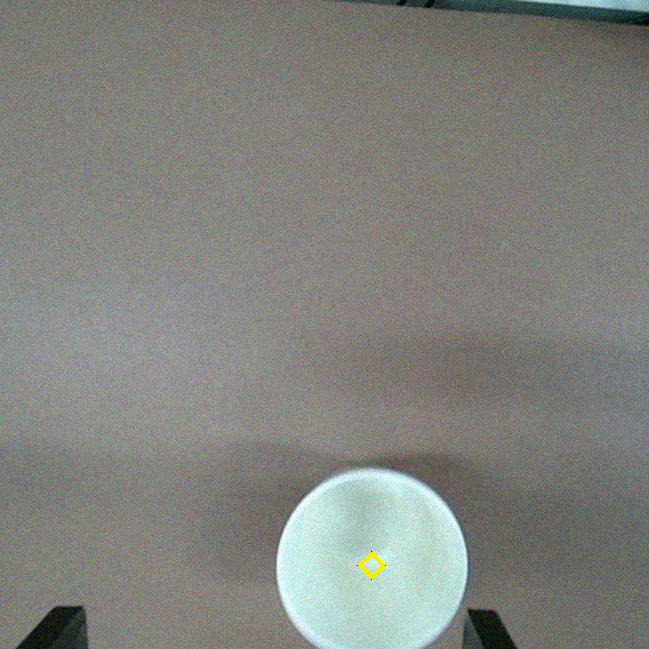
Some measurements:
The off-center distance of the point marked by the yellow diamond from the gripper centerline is 4 cm to the right.
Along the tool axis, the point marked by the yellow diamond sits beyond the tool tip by 17 cm.
